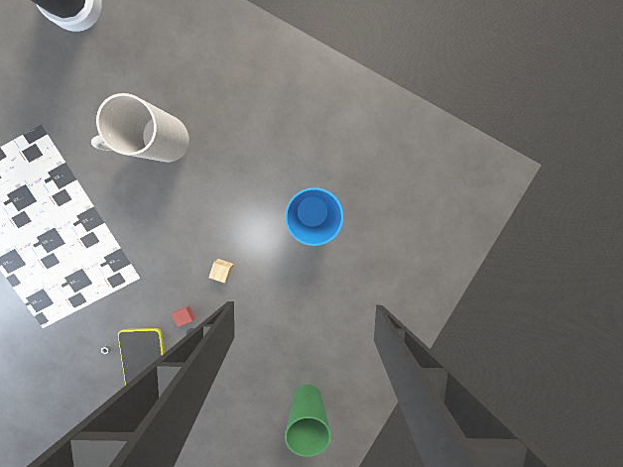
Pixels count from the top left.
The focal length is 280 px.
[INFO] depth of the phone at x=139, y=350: 527 mm
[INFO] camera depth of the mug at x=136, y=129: 450 mm
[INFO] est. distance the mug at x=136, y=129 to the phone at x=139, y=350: 394 mm
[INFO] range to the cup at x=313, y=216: 500 mm
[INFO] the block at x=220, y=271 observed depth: 486 mm
